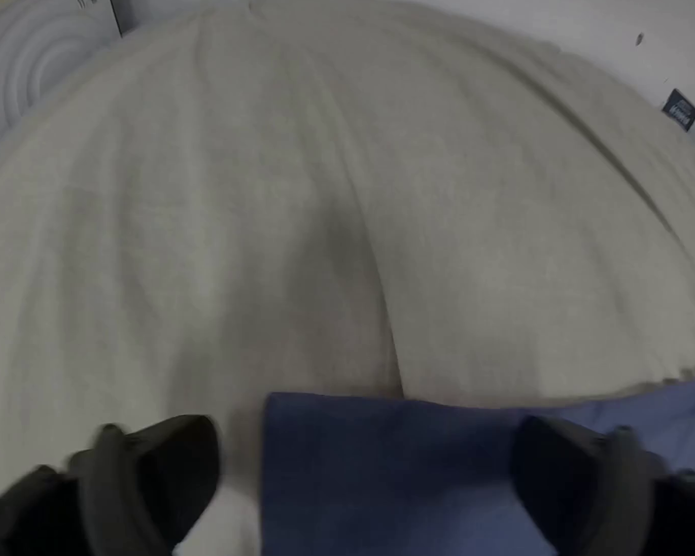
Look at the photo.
The depth at the surface at (285, 370) is 0.10 metres.
The real-world distance between the surface at (486, 282) and the surface at (602, 304) is approximately 0.07 metres.
In this image, the depth of the surface at (150, 79) is roughly 0.20 metres.
The surface at (602, 304) sits 0.11 metres from the camera.
The camera sees the surface at (328, 296) at a depth of 0.11 metres.
The surface at (486, 282) sits 0.11 metres from the camera.
